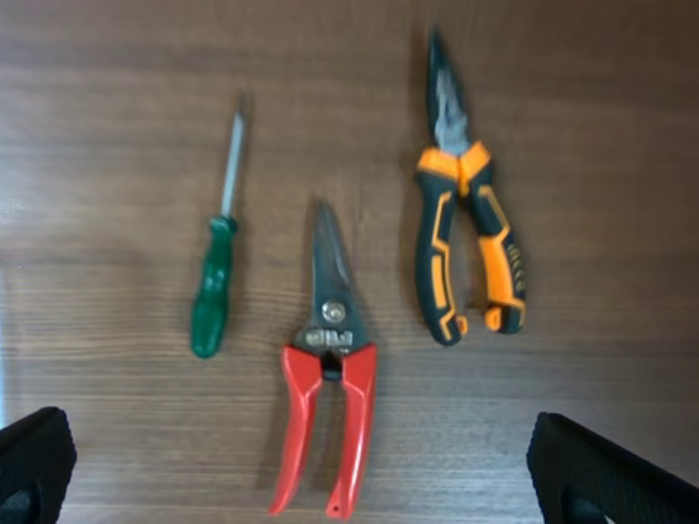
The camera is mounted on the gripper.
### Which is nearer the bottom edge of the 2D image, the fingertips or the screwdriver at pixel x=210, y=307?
the fingertips

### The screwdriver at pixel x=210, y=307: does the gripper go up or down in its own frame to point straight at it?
down

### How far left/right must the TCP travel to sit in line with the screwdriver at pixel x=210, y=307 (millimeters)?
left by 47

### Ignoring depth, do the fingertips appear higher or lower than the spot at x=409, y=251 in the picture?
lower

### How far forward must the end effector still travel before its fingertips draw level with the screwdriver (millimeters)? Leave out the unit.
137

